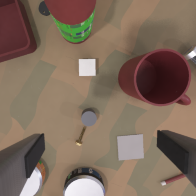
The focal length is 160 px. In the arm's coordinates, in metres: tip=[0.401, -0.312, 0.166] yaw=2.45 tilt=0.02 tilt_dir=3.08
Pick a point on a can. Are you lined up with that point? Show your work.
Can: at (84, 183)
Spot straight below the gripper: (90, 101)
Error right in the picture ≈ -0.018 m
Error up in the picture ≈ -0.155 m
Picture right, in the arm's axes = (cos(yaw), sin(yaw)) = (cos(2.45), sin(2.45)) = (-0.770, 0.638)
Picture up, in the arm's axes = (-sin(yaw), cos(yaw)) = (-0.638, -0.770)
Move = error right × picture right + error up × picture up = -0.018 × (-0.770, 0.638) + (-0.155) × (-0.638, -0.770) = (0.113, 0.108) m
Target = tip + move = (0.401, -0.312) + (0.113, 0.108) = (0.514, -0.204) m
Distance to move = √(0.113² + 0.108²) = 0.156 m
Lined up (within 0.02 m)? 0.156 ≥ 0.02, so no
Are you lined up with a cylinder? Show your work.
Cylinder: at (88, 117)
Spot straight below the gripper: (90, 101)
Error right in the picture ≈ -0.005 m
Error up in the picture ≈ -0.026 m
Picture right, in the arm's axes = (cos(yaw), sin(yaw)) = (cos(2.45), sin(2.45)) = (-0.770, 0.638)
Picture up, in the arm's axes = (-sin(yaw), cos(yaw)) = (-0.638, -0.770)
Move = error right × picture right + error up × picture up = -0.005 × (-0.770, 0.638) + (-0.026) × (-0.638, -0.770) = (0.020, 0.017) m
Target = tip + move = (0.401, -0.312) + (0.020, 0.017) = (0.421, -0.295) m
Distance to move = √(0.020² + 0.017²) = 0.026 m
Lined up (within 0.02 m)? 0.026 ≥ 0.02, so no
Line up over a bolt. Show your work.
Bolt: at (79, 141)
Spot straight below the gripper: (90, 101)
Error right in the picture ≈ -0.026 m
Error up in the picture ≈ -0.080 m
Picture right, in the arm's axes = (cos(yaw), sin(yaw)) = (cos(2.45), sin(2.45)) = (-0.770, 0.638)
Picture up, in the arm's axes = (-sin(yaw), cos(yaw)) = (-0.638, -0.770)
Move = error right × picture right + error up × picture up = -0.026 × (-0.770, 0.638) + (-0.080) × (-0.638, -0.770) = (0.071, 0.045) m
Target = tip + move = (0.401, -0.312) + (0.071, 0.045) = (0.472, -0.267) m
Distance to move = √(0.071² + 0.045²) = 0.084 m
Already lined up (within 0.02 m)? 0.084 ≥ 0.02, so no
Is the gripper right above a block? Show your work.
Block: at (87, 67)
Spot straight below the gripper: (90, 101)
Error right in the picture ≈ -0.005 m
Error up in the picture ≈ 0.066 m
Picture right, in the arm's axes = (cos(yaw), sin(yaw)) = (cos(2.45), sin(2.45)) = (-0.770, 0.638)
Picture up, in the arm's axes = (-sin(yaw), cos(yaw)) = (-0.638, -0.770)
Move = error right × picture right + error up × picture up = -0.005 × (-0.770, 0.638) + 0.066 × (-0.638, -0.770) = (-0.038, -0.054) m
Target = tip + move = (0.401, -0.312) + (-0.038, -0.054) = (0.363, -0.366) m
Distance to move = √((-0.038)² + (-0.054)²) = 0.066 m
Lined up (within 0.02 m)? 0.066 ≥ 0.02, so no
